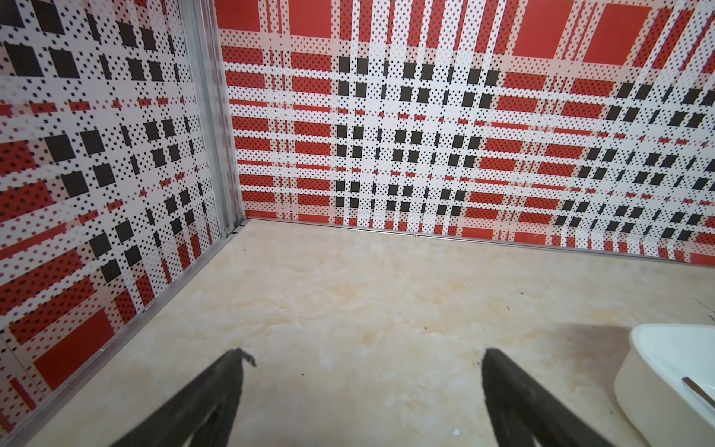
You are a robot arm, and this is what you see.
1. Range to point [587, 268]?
about 444 mm
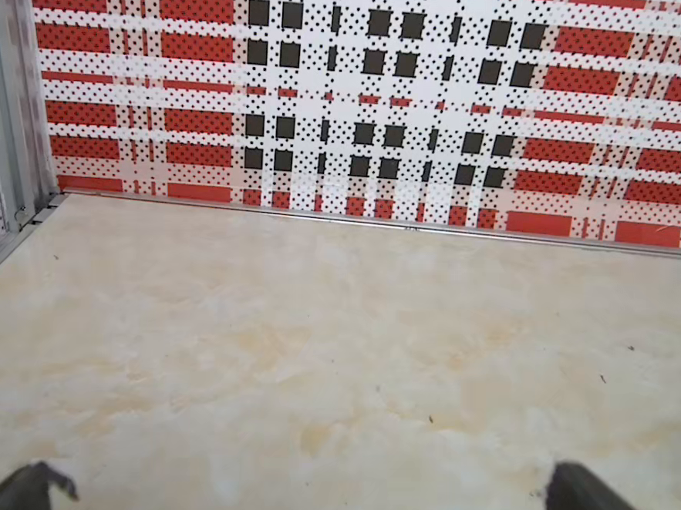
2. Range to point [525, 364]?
about 372 mm
